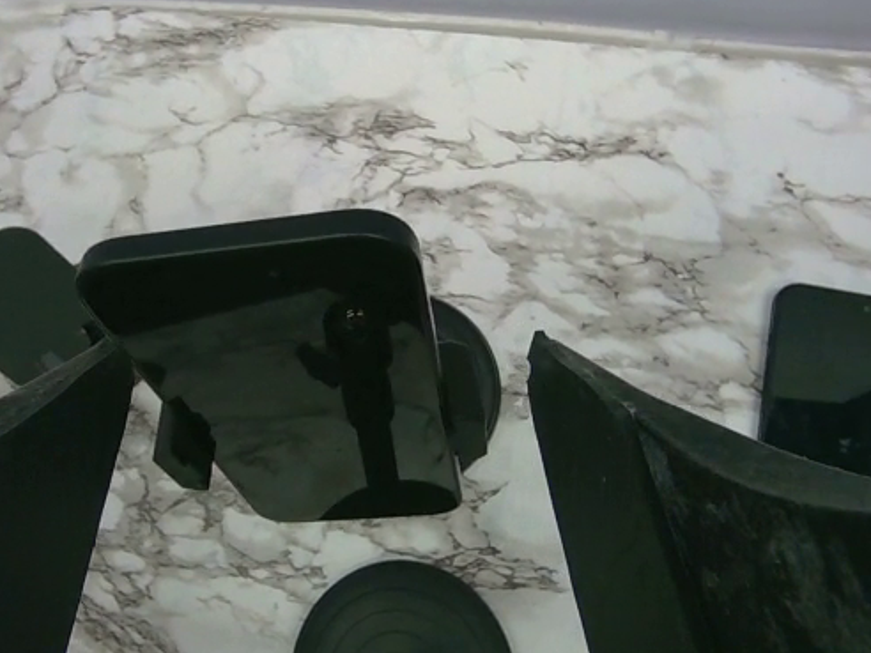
Is the gripper more to the left than the black phone located at 840,374 is? (Y/N)
Y.
If the gripper moves 20 centimetres in the direction it points, is it still short of the black phone located at 840,374, or not? (Y/N)
N.
